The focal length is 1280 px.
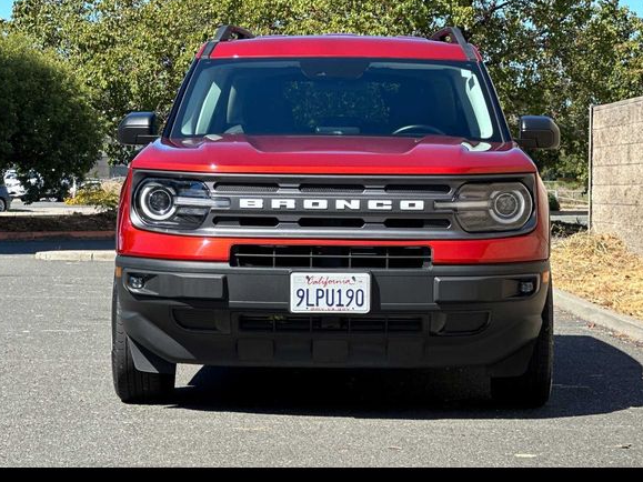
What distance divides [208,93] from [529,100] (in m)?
22.3

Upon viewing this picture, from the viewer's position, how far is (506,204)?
6.46 meters

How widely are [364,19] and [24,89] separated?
7.42 metres

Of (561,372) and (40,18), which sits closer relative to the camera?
(561,372)

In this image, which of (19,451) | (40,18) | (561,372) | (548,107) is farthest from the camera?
(40,18)

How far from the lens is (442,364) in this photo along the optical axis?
641 cm

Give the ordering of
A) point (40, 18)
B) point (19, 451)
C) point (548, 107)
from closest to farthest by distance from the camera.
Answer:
1. point (19, 451)
2. point (548, 107)
3. point (40, 18)

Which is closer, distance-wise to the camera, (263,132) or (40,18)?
(263,132)

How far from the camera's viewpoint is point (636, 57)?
3823cm

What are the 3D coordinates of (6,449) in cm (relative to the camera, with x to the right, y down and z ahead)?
(-140, 93, 570)

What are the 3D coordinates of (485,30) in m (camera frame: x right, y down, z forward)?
(3.71, -4.75, 28.82)

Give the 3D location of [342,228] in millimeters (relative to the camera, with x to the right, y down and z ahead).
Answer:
(104, -63, 6296)

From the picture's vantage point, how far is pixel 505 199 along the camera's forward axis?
21.2ft

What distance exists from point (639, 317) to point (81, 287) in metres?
6.48

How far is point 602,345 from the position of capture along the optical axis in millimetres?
9918

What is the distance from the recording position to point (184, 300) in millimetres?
6322

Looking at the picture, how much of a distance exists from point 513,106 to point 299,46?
2243cm

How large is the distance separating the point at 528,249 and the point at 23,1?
5748cm

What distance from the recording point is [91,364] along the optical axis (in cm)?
846

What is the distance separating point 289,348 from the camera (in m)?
6.36

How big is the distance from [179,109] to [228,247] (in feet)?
5.11

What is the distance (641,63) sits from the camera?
37416 millimetres
